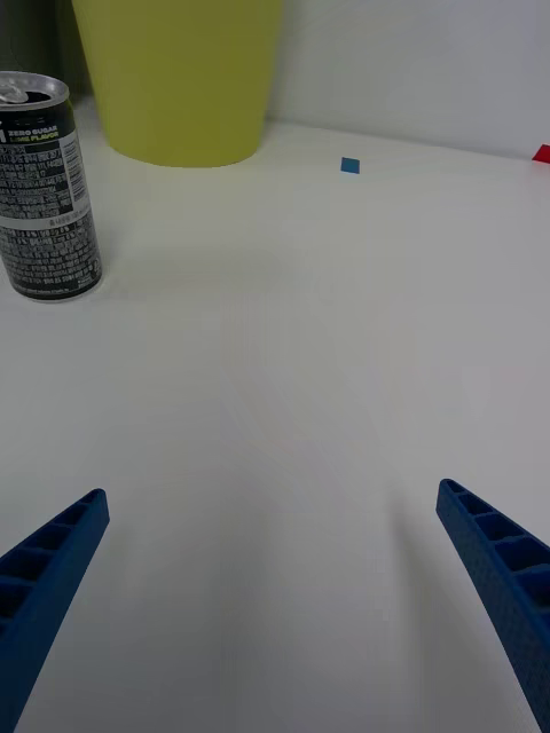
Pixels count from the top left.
**Please tell me whether the green bin located at (177,76) or the can located at (47,189) is farther from the camera.**
The green bin

**Where along the depth axis is pixel (194,231), counting from the camera?**
33.1 cm

**Of the two, pixel (237,261) and pixel (393,575), which is closest to the camera?**
Pixel (393,575)

